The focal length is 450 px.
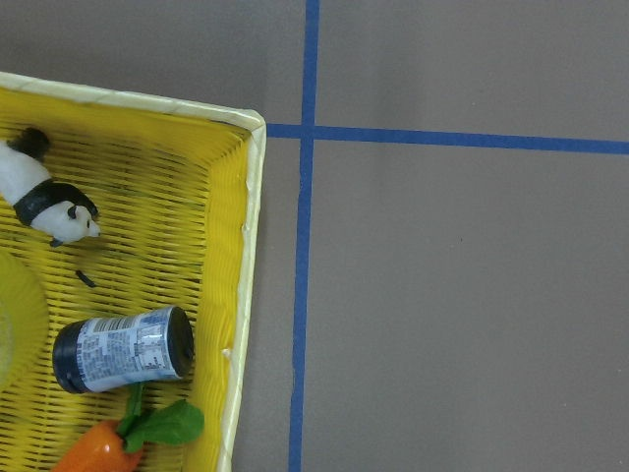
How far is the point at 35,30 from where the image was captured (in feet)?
1.05

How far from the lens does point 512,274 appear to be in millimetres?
366

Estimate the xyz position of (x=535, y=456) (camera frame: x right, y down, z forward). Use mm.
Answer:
(185, 187, 380)

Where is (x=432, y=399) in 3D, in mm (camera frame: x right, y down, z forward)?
(96, 134, 367)

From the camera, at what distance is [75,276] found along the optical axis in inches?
13.00

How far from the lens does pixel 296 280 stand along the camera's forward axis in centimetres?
34.9

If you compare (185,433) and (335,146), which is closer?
(185,433)

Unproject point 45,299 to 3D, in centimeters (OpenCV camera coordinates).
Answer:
(-19.6, 4.7, 33.0)

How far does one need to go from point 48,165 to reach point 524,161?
35.7 centimetres

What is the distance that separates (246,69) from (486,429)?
0.34 m

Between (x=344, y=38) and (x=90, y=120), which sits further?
(x=344, y=38)

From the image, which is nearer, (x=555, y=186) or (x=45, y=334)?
(x=45, y=334)

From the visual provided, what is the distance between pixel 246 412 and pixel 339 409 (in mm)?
73

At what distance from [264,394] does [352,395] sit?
0.07m

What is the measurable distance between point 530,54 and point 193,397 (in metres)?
0.36

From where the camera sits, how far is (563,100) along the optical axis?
0.36 meters

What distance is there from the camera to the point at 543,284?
0.37 meters

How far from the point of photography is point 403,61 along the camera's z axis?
34.4cm

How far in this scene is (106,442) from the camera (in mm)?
308

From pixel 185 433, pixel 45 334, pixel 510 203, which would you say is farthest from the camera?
pixel 510 203

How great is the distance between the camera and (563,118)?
0.36m

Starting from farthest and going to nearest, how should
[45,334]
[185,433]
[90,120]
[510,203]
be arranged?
[510,203] > [45,334] > [185,433] > [90,120]

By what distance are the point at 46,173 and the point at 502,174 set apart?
32.9cm
